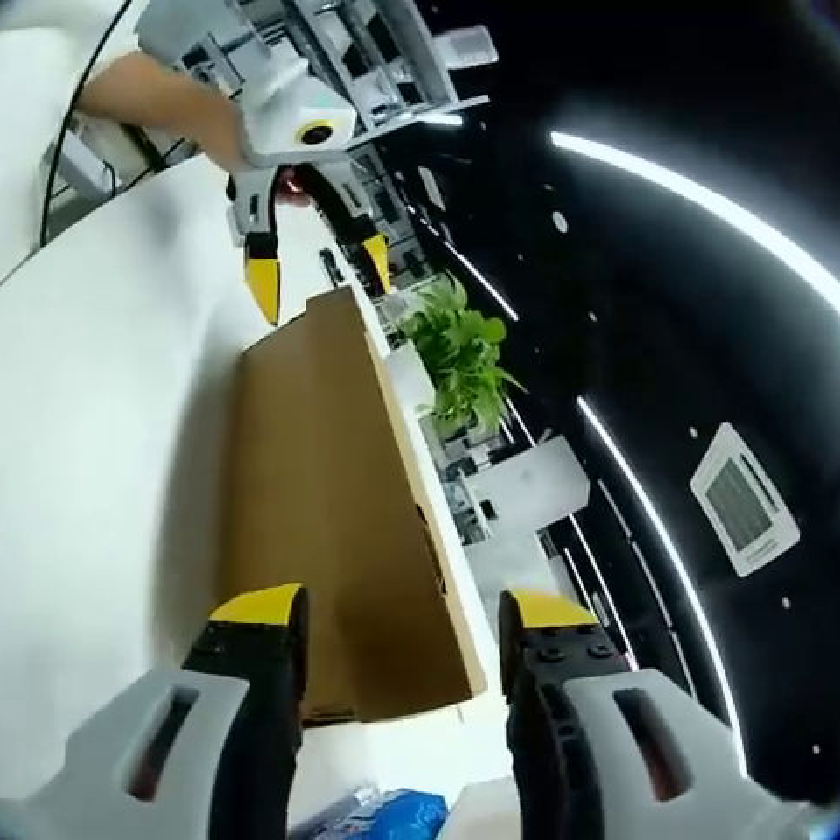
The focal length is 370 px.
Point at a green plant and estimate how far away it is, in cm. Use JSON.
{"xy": [457, 342], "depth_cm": 77.1}
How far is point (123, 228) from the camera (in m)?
0.180
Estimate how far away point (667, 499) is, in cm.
288.0
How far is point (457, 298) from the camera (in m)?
0.836
